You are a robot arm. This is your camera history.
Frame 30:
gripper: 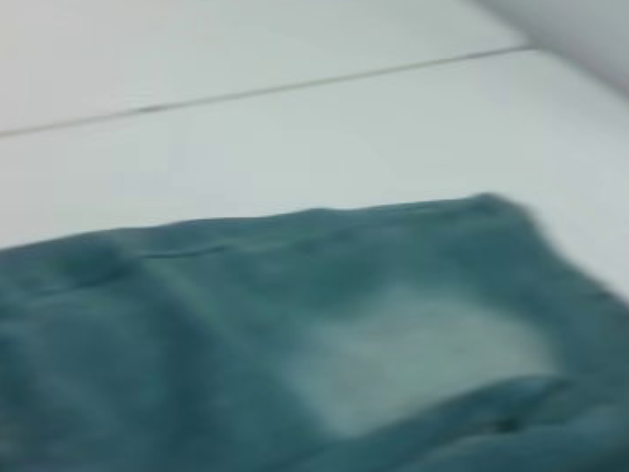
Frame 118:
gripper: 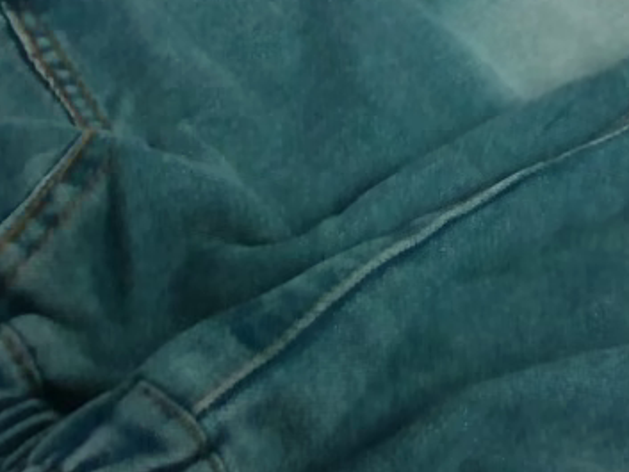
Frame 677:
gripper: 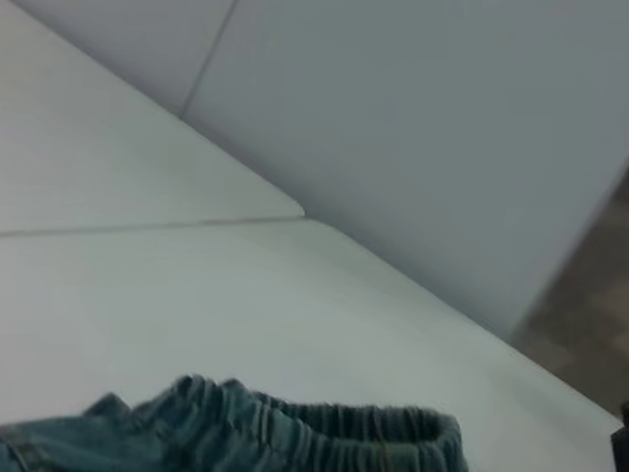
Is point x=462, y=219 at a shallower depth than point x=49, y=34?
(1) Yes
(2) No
(1) Yes
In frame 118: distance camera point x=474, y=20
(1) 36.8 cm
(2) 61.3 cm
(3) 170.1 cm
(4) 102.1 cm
(1) 36.8 cm
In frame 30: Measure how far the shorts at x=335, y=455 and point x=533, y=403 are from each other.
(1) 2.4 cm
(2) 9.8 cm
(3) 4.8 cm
(2) 9.8 cm
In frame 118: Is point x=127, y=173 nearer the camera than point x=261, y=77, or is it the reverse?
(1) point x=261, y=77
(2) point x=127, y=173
(2) point x=127, y=173
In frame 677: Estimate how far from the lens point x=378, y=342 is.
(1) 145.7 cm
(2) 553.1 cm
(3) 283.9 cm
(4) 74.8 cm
(4) 74.8 cm
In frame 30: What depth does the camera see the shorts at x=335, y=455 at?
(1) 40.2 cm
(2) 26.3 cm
(1) 40.2 cm
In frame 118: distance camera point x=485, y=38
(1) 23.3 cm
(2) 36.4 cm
(2) 36.4 cm
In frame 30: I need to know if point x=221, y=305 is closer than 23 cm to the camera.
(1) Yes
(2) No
(2) No
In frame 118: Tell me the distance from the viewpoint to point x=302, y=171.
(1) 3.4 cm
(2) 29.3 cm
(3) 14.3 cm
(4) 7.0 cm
(2) 29.3 cm
